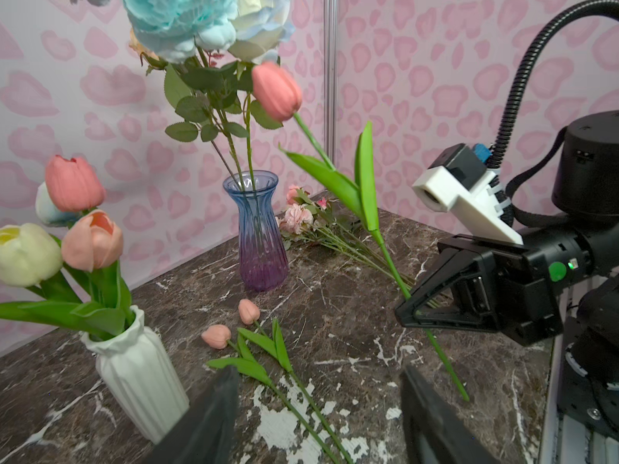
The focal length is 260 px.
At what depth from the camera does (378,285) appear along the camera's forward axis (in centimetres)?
56.4

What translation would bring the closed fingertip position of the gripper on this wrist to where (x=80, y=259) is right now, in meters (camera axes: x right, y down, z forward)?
(-0.159, -0.033, 0.087)

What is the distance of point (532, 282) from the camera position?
0.179 m

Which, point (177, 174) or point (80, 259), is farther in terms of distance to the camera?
point (177, 174)

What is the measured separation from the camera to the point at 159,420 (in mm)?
321

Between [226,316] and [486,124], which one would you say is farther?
[486,124]

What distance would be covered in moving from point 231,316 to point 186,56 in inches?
16.82

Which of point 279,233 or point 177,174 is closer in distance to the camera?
point 279,233

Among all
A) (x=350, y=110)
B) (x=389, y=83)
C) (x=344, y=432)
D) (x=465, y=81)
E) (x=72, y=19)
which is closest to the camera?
(x=344, y=432)

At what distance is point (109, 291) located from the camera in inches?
9.30

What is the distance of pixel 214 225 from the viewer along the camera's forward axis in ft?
2.421

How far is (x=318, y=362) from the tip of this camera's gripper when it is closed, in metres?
0.365

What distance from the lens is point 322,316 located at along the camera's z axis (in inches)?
19.89

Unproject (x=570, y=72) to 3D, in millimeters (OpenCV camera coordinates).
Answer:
(524, -299, 501)

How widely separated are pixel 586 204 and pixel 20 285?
416 millimetres

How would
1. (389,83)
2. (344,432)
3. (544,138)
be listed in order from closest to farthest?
(344,432) < (544,138) < (389,83)

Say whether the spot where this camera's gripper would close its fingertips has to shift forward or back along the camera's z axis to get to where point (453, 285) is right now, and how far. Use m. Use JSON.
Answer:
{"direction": "forward", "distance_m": 0.131}

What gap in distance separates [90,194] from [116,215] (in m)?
0.403

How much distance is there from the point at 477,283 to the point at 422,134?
64.4cm

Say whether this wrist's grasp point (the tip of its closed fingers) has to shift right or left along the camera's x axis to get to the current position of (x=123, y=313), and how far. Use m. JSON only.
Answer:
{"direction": "left", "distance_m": 0.184}

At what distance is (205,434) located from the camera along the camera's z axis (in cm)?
6.5

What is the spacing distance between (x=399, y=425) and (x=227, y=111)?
13.16 inches

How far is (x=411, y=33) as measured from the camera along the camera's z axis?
664 millimetres

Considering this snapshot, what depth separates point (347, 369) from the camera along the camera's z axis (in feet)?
1.358

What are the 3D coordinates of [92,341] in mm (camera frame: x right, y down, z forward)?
(-208, 99, 258)

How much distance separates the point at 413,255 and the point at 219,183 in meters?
0.538

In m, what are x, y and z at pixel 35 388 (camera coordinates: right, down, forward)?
(-0.421, 0.225, 0.414)
